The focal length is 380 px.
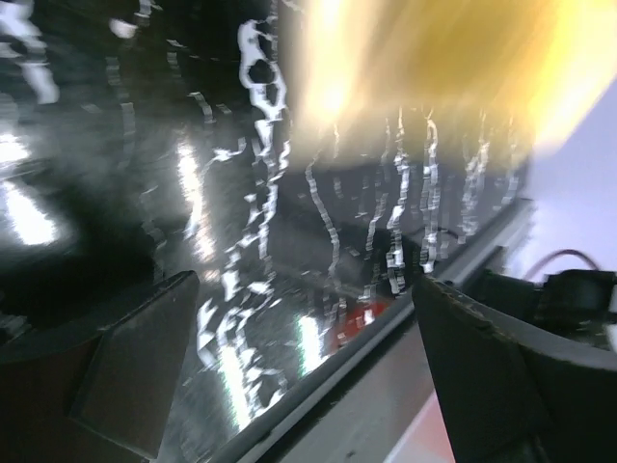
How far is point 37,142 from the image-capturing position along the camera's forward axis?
11.4cm

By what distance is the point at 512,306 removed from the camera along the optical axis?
43.6cm

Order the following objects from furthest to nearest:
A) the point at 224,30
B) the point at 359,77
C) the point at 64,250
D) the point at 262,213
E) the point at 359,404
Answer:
the point at 359,404
the point at 359,77
the point at 262,213
the point at 224,30
the point at 64,250

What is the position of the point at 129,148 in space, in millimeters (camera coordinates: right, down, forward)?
(-65, -31, 135)

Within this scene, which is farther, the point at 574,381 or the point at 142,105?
the point at 142,105

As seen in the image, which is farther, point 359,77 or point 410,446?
point 410,446

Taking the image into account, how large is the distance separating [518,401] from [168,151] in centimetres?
13.7

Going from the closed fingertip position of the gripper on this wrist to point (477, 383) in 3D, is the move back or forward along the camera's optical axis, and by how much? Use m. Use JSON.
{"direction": "back", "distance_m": 0.055}

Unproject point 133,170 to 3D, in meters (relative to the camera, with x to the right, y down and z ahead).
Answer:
(-0.065, -0.024, 0.137)

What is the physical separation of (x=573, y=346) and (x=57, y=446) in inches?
4.17

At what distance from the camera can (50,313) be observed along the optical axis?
0.125 meters

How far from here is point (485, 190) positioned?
18.03 inches

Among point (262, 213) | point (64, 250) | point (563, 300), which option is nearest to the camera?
point (64, 250)

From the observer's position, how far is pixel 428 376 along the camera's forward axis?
407 millimetres

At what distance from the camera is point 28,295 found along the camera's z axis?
0.391 ft

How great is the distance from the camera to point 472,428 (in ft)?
0.319

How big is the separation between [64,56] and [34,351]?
0.093 m

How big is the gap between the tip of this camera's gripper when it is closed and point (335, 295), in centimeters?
10.7

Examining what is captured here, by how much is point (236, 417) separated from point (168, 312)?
0.365ft

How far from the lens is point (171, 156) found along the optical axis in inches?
5.80

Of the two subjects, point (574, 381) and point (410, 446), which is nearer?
point (574, 381)

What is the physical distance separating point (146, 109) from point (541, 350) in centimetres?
14.1

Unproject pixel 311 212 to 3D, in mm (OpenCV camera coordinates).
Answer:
(1, -13, 218)

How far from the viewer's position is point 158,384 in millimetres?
111

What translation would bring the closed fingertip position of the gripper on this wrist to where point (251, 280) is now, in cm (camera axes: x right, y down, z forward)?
(-2.8, 0.4, 4.2)

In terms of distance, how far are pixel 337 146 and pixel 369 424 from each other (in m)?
0.237

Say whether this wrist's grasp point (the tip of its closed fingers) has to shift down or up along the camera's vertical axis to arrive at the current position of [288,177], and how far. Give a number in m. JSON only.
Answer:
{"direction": "up", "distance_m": 0.049}
